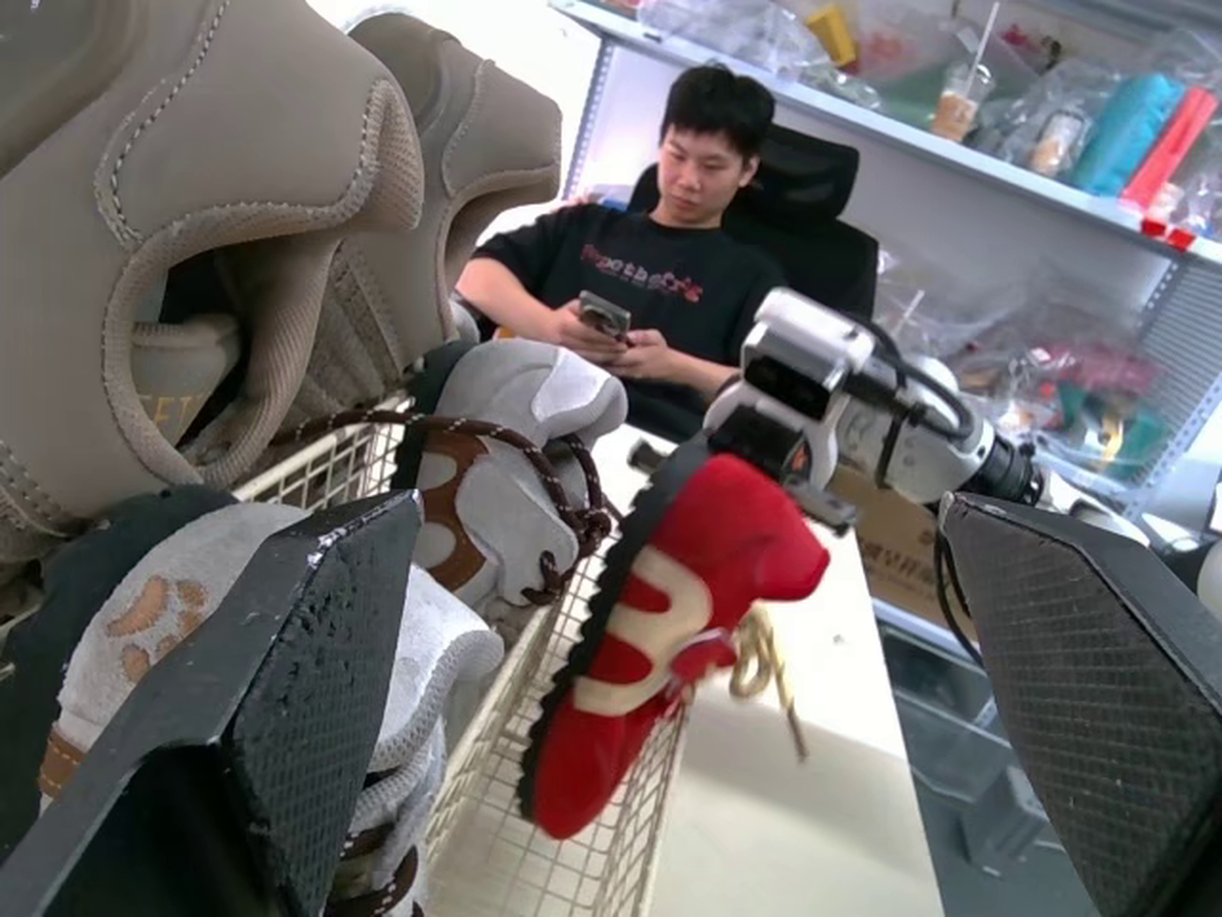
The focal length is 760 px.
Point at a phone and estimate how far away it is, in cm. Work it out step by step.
Pixel: (604, 316)
Edge pixels: (579, 303), (629, 328)
Apparent size = √((629 − 579)² + (328 − 303)²) = 56 px
Physical size ≈ 7.7 cm
Depth = focal length × physical size ÷ apparent size = 760 × 7.7 ÷ 56 = 104.5 cm
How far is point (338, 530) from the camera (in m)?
0.077
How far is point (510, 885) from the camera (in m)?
0.315
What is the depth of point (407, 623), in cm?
13.0
